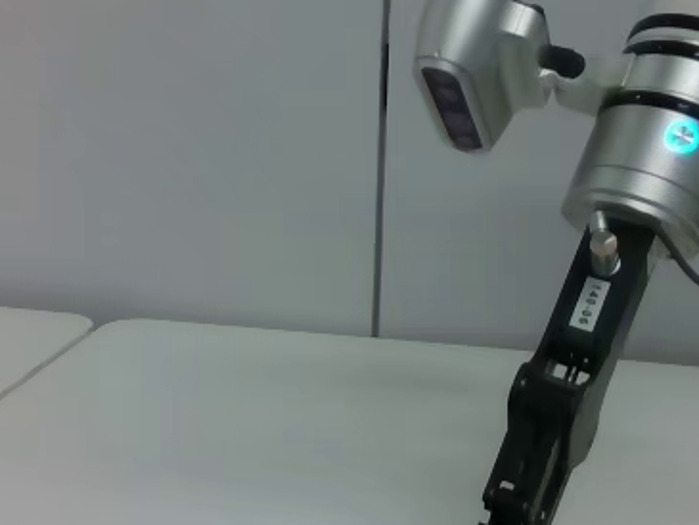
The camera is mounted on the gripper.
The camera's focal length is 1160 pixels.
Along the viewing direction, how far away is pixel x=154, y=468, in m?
0.587 m
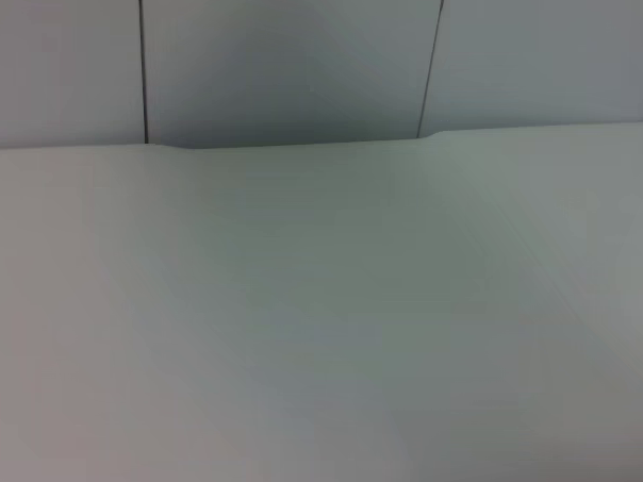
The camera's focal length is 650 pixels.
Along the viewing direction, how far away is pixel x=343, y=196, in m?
0.681 m
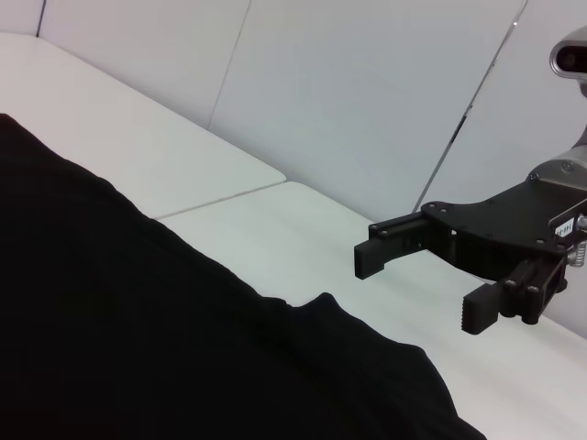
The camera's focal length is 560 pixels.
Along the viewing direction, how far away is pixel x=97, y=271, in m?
0.458 m
